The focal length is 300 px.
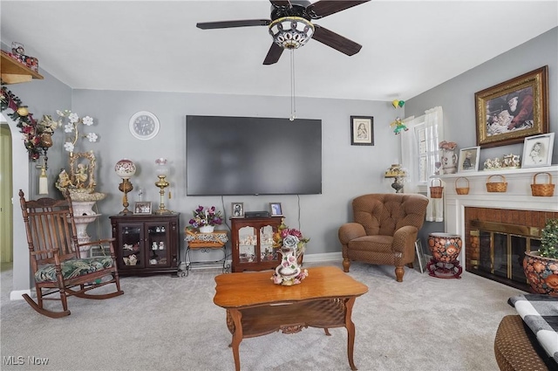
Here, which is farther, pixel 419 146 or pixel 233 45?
pixel 419 146

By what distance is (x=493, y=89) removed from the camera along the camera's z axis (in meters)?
3.27

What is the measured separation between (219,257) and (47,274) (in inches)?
80.7

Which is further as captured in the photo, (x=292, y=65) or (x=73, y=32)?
(x=292, y=65)

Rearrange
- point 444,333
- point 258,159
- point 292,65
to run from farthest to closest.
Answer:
point 258,159 > point 292,65 > point 444,333

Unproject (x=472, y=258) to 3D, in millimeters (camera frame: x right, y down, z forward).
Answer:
(2302, 869, 3590)

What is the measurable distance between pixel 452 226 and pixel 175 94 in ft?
13.4

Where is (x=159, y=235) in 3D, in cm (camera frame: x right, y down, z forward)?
(-149, 62, 379)

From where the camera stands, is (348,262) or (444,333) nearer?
(444,333)

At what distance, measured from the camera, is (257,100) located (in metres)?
4.46

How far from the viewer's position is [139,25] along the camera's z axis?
8.31ft

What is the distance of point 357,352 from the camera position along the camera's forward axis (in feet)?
6.47

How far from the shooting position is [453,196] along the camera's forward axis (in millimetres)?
3803

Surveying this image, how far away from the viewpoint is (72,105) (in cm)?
405

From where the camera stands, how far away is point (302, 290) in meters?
1.89

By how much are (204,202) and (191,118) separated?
1.16 m

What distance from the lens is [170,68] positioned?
3441 millimetres

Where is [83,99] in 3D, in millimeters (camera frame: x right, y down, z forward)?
(-2631, -1160, 4066)

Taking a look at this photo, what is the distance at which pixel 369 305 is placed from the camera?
108 inches

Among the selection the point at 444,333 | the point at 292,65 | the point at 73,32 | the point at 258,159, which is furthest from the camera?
the point at 258,159

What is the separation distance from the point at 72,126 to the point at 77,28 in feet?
5.44

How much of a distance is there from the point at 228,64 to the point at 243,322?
8.75 ft

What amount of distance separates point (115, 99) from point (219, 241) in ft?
7.90
